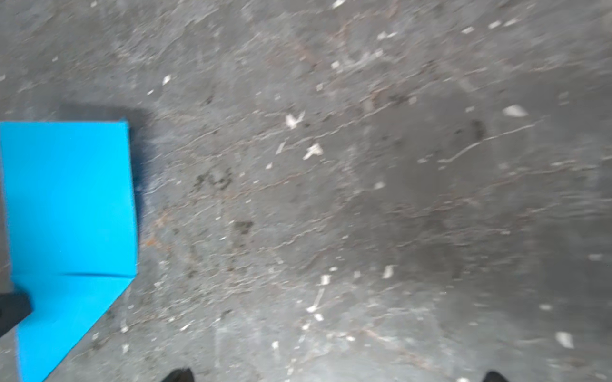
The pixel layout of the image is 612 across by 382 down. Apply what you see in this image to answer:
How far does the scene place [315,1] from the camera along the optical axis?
8.35 inches

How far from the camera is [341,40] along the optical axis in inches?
7.91

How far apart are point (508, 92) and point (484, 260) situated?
83mm

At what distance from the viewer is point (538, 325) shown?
5.48 inches

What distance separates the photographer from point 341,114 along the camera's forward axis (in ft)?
0.637

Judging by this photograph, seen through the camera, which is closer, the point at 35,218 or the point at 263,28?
the point at 263,28

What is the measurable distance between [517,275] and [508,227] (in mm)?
22

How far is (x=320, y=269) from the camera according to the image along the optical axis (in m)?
0.186

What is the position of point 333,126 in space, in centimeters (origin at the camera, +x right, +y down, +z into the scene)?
(1.7, -3.6, 19.5)

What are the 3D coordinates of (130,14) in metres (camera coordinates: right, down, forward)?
(-0.139, -0.133, 0.279)

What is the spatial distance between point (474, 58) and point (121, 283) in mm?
269

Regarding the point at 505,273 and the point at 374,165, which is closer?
the point at 505,273

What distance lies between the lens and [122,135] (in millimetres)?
241

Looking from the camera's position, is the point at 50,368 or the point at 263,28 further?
the point at 50,368

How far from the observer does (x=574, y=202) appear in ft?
0.460

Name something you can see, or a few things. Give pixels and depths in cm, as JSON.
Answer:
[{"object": "paper", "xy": [67, 213], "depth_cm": 25.0}]

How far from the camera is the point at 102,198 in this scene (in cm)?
24.5

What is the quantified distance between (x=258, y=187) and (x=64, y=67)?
0.730 feet
